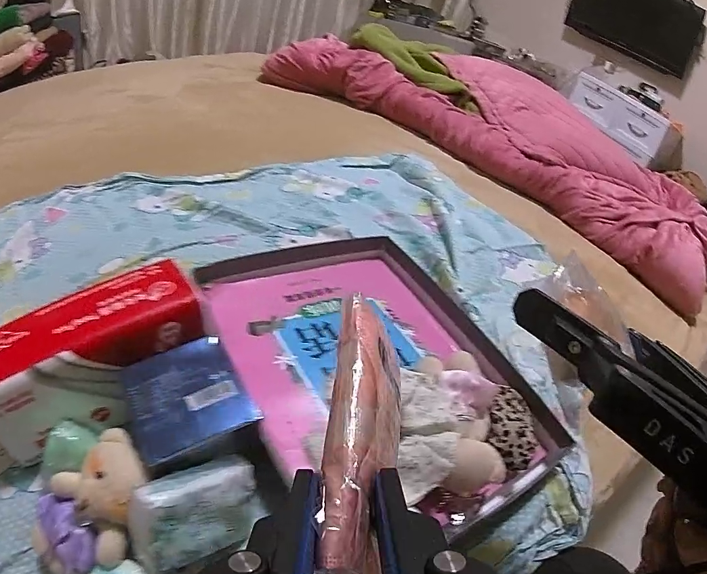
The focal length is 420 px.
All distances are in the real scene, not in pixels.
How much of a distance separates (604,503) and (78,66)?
2.857 metres

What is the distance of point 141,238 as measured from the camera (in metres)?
0.450

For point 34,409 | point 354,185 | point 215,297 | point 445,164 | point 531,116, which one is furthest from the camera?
point 531,116

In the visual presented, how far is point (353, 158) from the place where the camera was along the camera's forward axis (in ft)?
2.387

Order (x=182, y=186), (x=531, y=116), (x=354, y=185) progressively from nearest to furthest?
(x=182, y=186)
(x=354, y=185)
(x=531, y=116)

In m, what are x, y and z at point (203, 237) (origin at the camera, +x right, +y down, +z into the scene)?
(-0.175, -0.064, 0.471)

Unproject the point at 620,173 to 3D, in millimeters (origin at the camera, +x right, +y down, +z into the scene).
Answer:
(631, -308, 833)

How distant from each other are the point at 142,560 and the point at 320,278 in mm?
313

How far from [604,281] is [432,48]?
1061 mm

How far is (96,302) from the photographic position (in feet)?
0.813

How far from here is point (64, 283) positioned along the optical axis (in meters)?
0.374

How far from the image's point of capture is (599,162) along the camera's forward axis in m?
0.822

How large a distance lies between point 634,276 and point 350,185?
21.39 inches

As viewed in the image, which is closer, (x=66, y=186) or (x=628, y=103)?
(x=66, y=186)

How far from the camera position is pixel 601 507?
0.302 m

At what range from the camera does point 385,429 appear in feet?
0.400

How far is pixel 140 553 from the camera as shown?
171 mm

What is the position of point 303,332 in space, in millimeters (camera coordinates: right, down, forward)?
(-45, 40, 368)

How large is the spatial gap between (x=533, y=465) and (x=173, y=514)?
273 millimetres

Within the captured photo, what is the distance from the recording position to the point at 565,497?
0.281 m

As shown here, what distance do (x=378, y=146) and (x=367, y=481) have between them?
0.800m

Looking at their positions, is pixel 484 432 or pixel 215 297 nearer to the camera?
pixel 484 432

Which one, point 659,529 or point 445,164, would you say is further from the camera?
point 445,164
